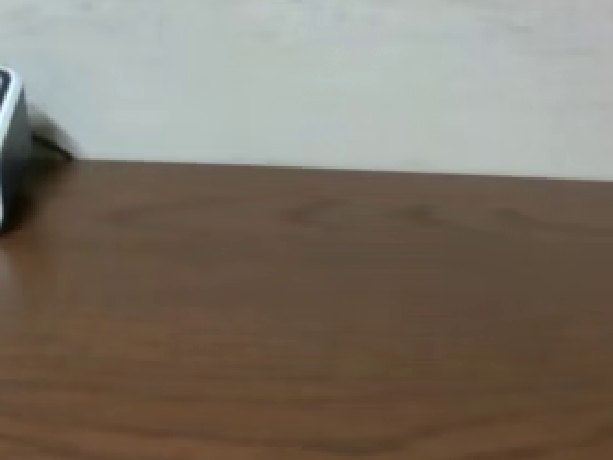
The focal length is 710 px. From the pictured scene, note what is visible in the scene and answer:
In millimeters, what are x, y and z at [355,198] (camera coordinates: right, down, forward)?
(39, -24, 565)

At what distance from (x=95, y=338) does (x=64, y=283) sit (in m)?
0.07

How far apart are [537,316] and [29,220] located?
35.6 centimetres

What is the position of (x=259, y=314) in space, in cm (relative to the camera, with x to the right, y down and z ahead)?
(-2.8, 5.0, 42.0)

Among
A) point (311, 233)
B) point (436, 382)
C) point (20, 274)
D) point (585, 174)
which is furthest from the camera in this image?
point (585, 174)

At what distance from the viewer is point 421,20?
564 millimetres

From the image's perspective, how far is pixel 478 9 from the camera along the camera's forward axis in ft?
1.84

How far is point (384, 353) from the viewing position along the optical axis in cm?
39.0

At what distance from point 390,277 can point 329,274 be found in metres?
0.04

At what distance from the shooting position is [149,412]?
341mm

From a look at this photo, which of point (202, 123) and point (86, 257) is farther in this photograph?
point (202, 123)

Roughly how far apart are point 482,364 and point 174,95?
13.54 inches

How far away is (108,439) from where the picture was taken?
32.5cm

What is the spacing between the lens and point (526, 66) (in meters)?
0.58

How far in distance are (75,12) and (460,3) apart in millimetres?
299

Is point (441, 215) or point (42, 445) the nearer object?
point (42, 445)

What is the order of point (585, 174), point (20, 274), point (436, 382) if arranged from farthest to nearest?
point (585, 174), point (20, 274), point (436, 382)

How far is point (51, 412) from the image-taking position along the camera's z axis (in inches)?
13.31

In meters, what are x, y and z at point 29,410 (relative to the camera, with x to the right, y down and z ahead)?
(-0.135, 0.088, 0.339)

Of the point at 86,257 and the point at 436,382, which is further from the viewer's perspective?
the point at 86,257

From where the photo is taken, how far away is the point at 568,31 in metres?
0.57

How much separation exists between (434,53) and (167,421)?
1.222ft

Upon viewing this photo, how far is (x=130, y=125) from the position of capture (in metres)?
0.60
